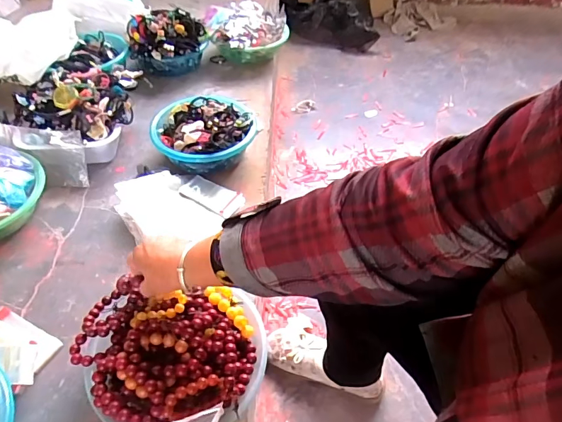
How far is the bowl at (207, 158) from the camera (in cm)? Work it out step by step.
Edge pixels: (148, 131), (258, 131)
Physical span ≈ 24.3 cm
Apparent span = 258 - 148 = 110 px
Focal length ≈ 410 px
Depth = focal length * physical span / apparent span = 410 * 24.3 / 110 = 90.6 cm
